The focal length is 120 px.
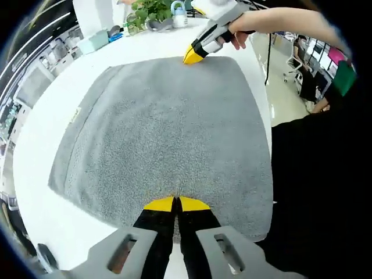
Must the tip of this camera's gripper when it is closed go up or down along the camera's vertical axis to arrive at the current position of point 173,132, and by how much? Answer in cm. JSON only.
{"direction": "up", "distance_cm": 6.2}

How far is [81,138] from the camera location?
0.16 m

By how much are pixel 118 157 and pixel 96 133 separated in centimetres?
6.5

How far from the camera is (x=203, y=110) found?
0.17 m

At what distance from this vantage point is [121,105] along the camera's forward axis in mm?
182

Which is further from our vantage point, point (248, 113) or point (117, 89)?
point (117, 89)

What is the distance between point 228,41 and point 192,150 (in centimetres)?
22.1

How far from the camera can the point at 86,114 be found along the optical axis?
7.31 inches

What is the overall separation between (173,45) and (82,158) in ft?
1.35

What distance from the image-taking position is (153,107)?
6.90 inches

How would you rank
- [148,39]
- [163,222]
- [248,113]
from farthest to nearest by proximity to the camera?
[148,39]
[248,113]
[163,222]

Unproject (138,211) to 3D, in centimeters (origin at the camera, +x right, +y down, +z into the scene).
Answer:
(-4.6, 7.5, 11.2)

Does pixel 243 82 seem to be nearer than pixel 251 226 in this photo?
No

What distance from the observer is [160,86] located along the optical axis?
0.20 m

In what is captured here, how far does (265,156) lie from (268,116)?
8.4 centimetres

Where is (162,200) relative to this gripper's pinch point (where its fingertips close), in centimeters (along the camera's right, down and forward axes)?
(-1.4, 0.2, -2.5)

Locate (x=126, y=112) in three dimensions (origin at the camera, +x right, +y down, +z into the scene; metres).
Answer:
(-0.083, -0.045, 0.174)

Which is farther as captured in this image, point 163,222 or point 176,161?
point 176,161

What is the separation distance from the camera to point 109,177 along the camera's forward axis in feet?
0.42

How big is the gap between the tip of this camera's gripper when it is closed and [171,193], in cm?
0.9

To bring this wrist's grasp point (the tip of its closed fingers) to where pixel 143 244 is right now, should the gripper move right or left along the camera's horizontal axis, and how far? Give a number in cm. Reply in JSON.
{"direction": "left", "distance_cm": 1.7}

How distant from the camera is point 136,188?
0.406 ft

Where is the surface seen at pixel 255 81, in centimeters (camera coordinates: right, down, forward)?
(16.9, -13.6, 21.5)

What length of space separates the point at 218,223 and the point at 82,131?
235 millimetres

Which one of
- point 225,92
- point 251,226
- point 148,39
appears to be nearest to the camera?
point 251,226

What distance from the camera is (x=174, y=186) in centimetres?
12.3

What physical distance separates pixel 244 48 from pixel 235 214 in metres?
0.29
